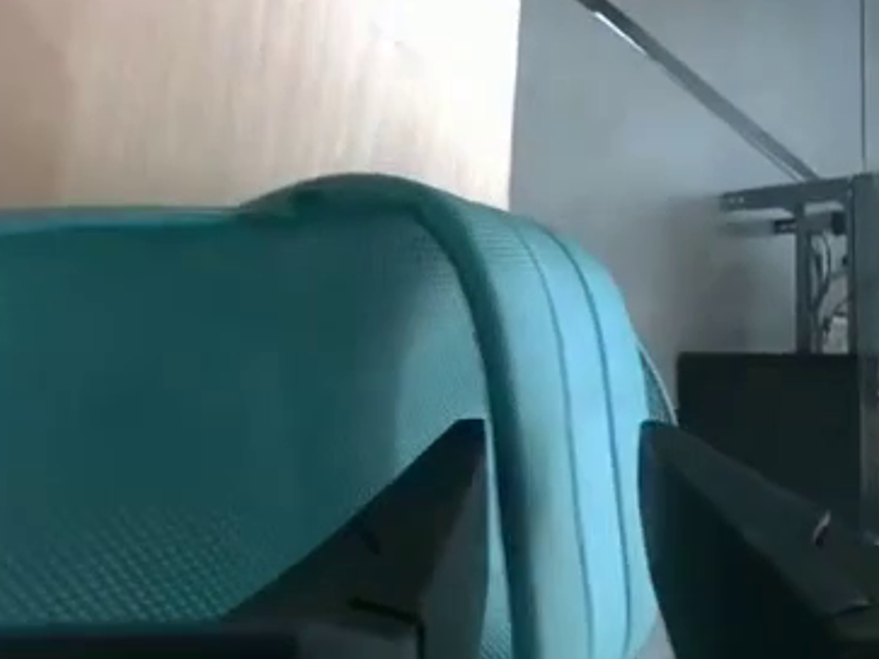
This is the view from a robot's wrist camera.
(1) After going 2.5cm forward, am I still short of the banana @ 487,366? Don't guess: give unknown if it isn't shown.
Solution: unknown
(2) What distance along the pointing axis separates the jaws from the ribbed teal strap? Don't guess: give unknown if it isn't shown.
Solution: 1.2cm.
